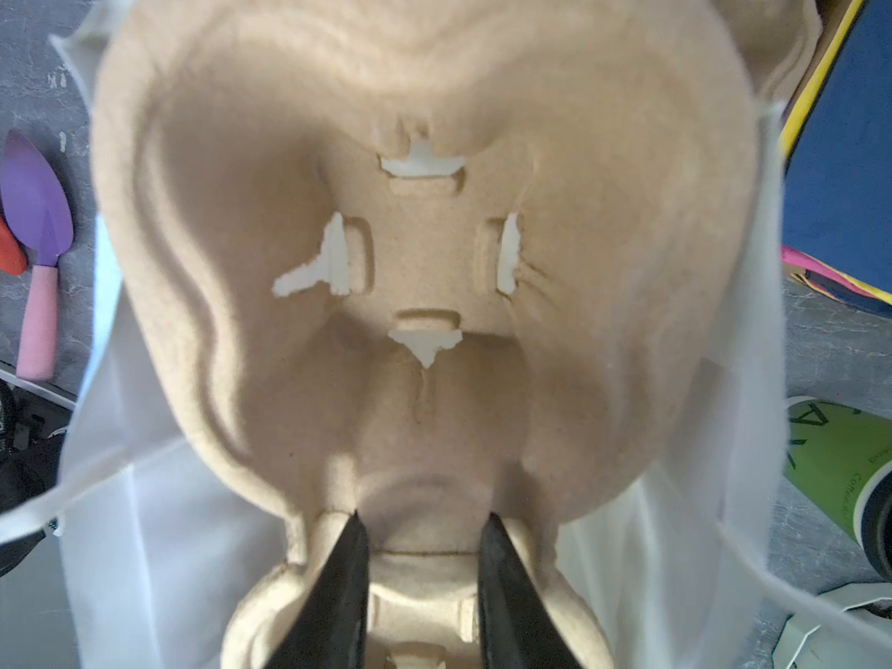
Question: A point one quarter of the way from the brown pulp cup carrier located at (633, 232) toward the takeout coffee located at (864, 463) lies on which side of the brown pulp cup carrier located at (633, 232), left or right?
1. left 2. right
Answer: 2

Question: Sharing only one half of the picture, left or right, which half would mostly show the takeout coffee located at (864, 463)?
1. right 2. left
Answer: 1

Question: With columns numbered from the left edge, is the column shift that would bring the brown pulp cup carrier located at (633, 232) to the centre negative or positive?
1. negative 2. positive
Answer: 1

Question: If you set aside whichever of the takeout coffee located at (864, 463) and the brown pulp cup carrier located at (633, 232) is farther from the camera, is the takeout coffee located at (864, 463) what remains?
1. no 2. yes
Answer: 1

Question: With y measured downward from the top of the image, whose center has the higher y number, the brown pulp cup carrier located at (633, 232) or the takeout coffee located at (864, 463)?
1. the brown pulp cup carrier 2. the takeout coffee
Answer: 2

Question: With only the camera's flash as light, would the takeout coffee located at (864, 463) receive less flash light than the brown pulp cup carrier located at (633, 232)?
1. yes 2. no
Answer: 1

